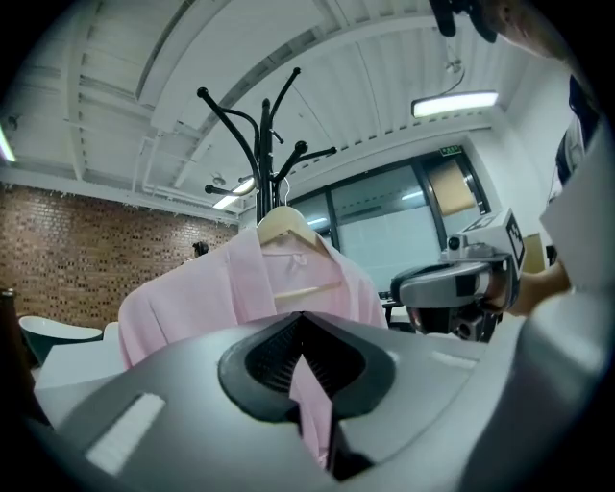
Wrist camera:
(1) Give the pixel coordinates of the robe.
Solution: (x=231, y=288)
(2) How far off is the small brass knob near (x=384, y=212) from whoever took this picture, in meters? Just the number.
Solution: Not in this picture.
(3) The spot at (x=351, y=161) or the spot at (x=274, y=199), which one's closer?
Solution: spot at (x=274, y=199)
(4) Find the distance between the spot at (x=338, y=200) and the camera. [meters] Just the number.
Solution: 2.57
